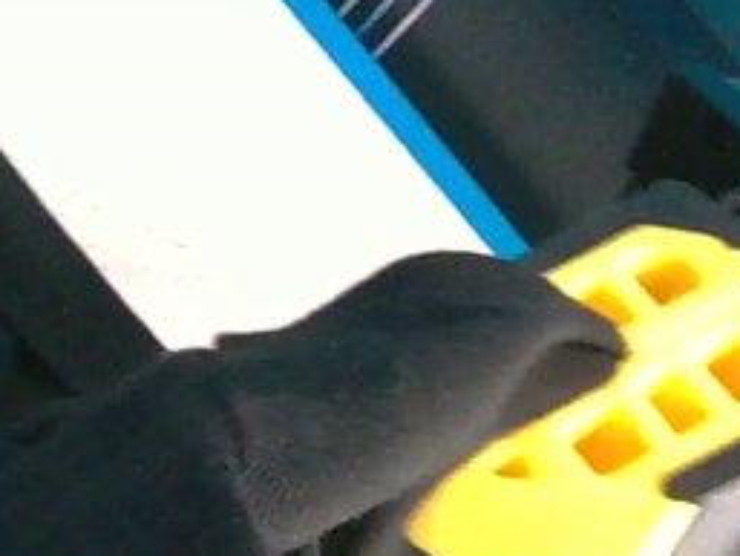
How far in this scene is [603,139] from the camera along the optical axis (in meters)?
0.721

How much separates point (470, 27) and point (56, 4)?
284 mm

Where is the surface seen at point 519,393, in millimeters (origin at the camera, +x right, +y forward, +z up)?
(21, 161, -17)

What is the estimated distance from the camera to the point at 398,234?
64.5 cm

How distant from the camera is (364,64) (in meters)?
0.762

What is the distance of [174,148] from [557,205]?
0.959ft

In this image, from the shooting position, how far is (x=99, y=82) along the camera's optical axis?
546mm

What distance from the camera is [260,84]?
64.2cm

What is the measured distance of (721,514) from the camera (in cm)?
16.3

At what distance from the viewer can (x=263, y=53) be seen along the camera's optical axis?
663mm

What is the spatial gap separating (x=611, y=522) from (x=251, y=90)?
1.654 ft

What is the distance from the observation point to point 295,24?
0.708m

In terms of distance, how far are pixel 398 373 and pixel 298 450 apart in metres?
0.021

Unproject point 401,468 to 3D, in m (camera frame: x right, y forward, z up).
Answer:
(0.003, 0.125, -0.021)

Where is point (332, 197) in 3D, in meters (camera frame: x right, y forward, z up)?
(-0.021, 0.622, 0.043)

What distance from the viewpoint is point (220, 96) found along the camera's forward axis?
60.8cm

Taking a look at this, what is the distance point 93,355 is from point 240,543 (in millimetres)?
325
